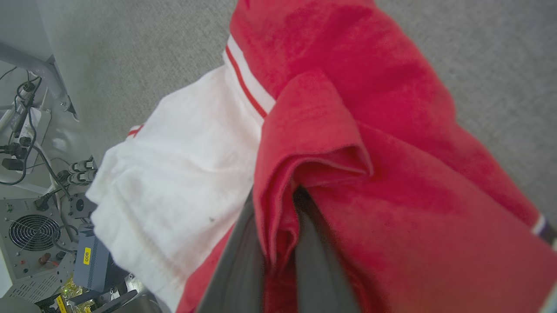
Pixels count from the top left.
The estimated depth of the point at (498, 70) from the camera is 8 cm.
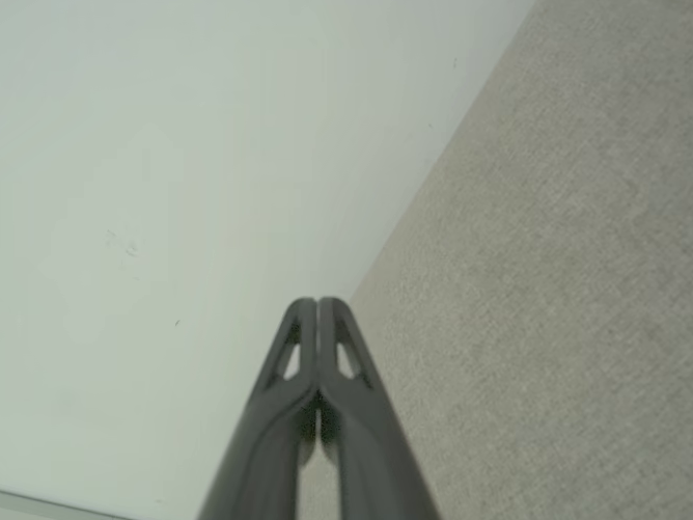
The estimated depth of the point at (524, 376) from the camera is 22 cm.
